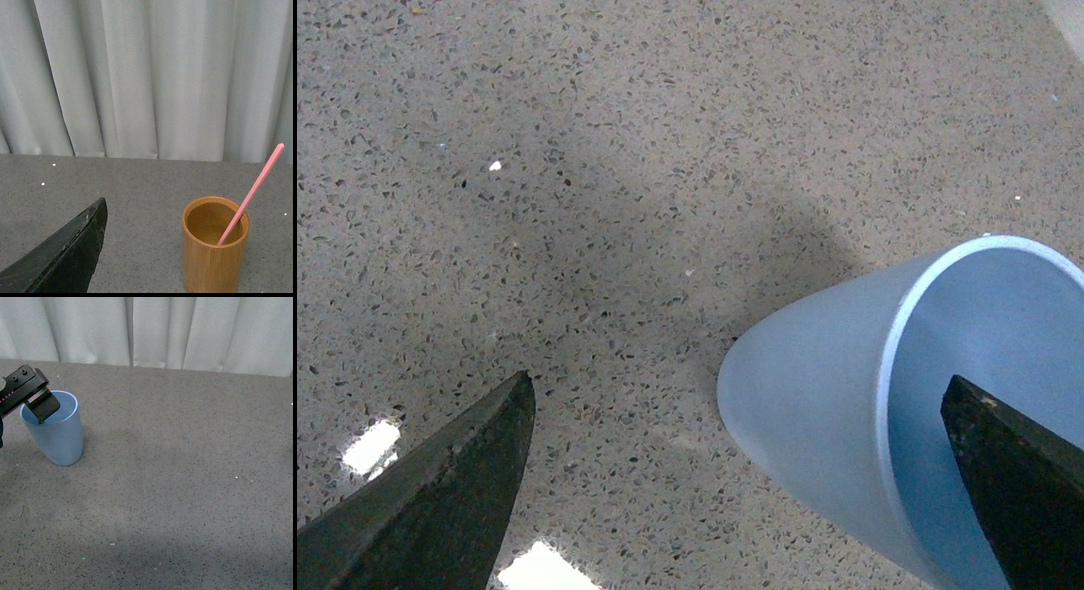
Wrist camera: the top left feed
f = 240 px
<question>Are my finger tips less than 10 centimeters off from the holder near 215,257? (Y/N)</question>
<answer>N.</answer>
